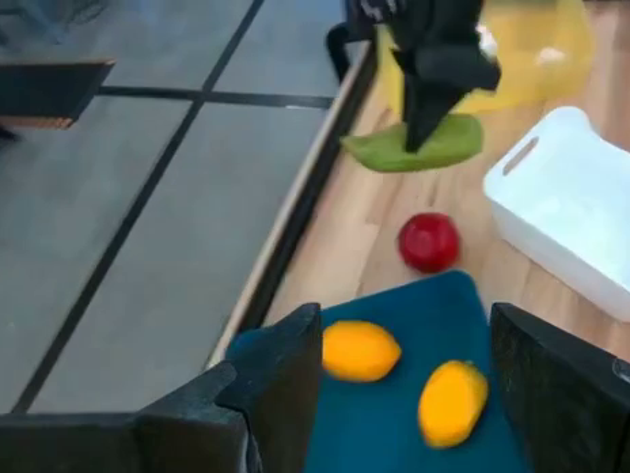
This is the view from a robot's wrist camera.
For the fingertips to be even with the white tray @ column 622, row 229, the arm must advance 33.9 centimeters.
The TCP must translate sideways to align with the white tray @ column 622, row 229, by 25.6 centimeters to the right.
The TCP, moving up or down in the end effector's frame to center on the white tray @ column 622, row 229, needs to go 8.0 centimeters down.
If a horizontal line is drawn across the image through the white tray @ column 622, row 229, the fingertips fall below it.
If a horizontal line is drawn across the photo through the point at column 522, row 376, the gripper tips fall above it.
